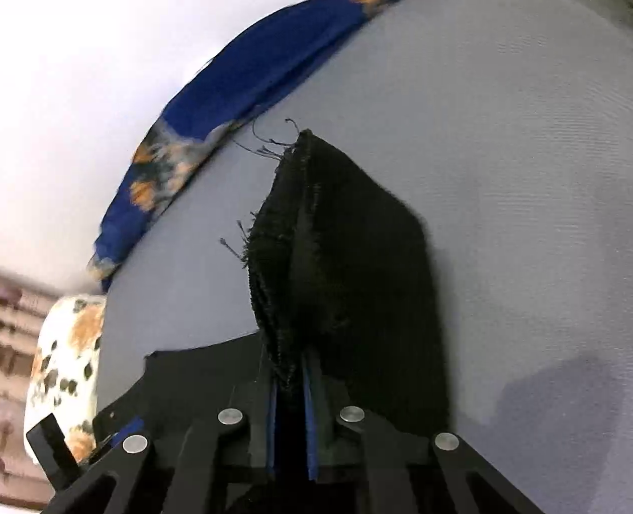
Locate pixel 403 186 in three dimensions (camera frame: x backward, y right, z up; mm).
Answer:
(-237, 70, 56)

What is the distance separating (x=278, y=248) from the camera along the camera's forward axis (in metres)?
0.098

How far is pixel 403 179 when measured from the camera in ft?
0.781

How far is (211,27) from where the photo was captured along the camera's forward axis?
39.3 cm

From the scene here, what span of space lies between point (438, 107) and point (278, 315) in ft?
0.776

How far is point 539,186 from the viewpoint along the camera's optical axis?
162 millimetres

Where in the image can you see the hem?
[289, 216]

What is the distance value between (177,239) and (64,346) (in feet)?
2.229

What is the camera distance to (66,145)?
50.3 cm

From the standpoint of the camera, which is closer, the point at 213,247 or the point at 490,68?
the point at 490,68

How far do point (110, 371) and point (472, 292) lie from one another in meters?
0.754

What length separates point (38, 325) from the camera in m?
0.846

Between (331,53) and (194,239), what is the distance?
0.348 meters

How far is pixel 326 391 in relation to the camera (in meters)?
0.084

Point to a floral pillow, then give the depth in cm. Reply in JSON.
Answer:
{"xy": [63, 372], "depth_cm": 66.7}

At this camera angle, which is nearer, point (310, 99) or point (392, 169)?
point (392, 169)

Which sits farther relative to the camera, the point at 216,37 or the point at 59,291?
the point at 59,291

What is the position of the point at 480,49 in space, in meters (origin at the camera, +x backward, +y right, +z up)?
(-0.216, 0.162, 0.199)

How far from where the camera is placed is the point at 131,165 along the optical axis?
1.738 feet
